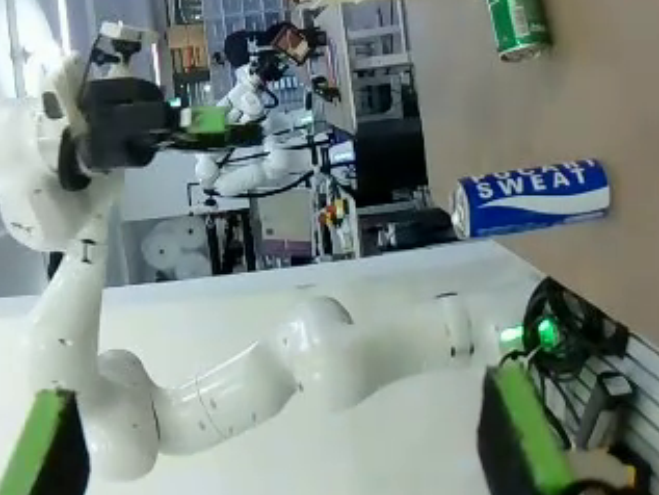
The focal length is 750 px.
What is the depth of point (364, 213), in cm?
359.1
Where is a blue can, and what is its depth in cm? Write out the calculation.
Pixel: (533, 198)
Opposite edges: (526, 170), (535, 228)
Size in pixels = sqrt((535 - 526)**2 + (228 - 170)**2) = 59 px
Physical size ~ 4.6 cm
Distance = focal length * physical size / size in pixels = 750 * 4.6 / 59 = 58.5 cm
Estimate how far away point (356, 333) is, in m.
1.017
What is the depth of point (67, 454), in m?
0.117
